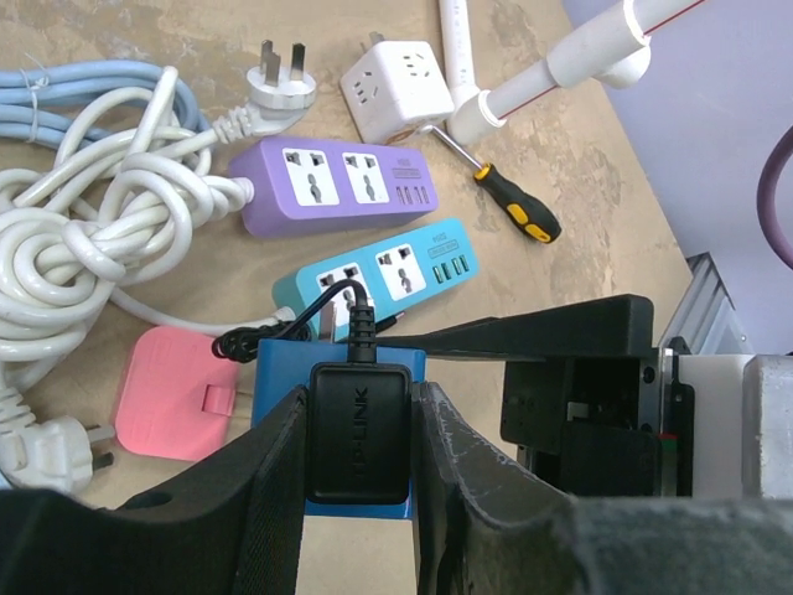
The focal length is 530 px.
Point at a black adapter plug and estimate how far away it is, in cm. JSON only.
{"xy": [358, 402], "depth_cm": 13.2}
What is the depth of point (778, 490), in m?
0.125
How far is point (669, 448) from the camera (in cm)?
17.8
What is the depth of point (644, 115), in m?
0.729
